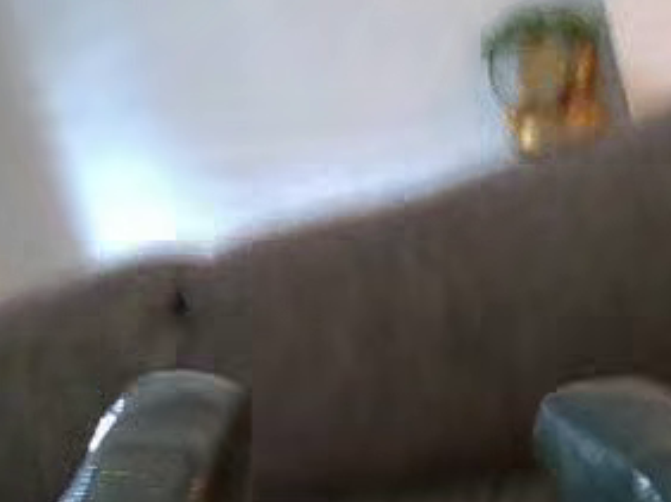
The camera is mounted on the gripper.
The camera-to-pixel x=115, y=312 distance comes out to 30 in.
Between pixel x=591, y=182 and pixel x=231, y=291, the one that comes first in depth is pixel x=591, y=182.
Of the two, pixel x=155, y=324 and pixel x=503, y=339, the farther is pixel x=155, y=324.
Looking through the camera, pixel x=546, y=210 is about 25 in away.
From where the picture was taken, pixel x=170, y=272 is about 31 in away.
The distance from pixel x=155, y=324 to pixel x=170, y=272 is 2 in.
